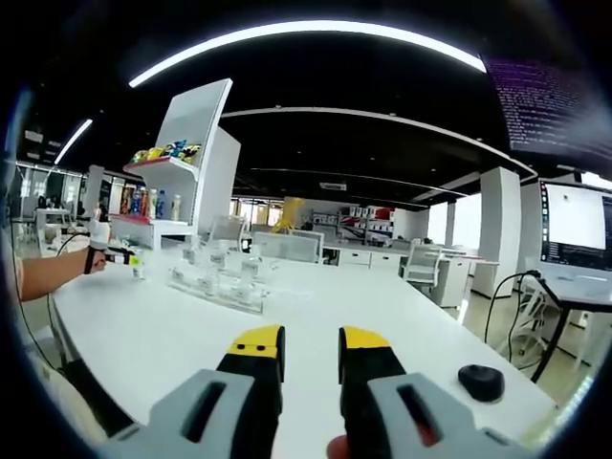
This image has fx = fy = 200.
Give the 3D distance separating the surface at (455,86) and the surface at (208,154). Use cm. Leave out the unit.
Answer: 286.5
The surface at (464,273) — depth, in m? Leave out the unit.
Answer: 2.282
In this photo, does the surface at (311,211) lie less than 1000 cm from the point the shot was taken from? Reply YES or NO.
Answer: YES.
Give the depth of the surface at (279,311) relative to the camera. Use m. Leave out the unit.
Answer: 0.489
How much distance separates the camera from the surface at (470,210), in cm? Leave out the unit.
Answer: 414.9
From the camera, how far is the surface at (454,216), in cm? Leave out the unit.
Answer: 482.2
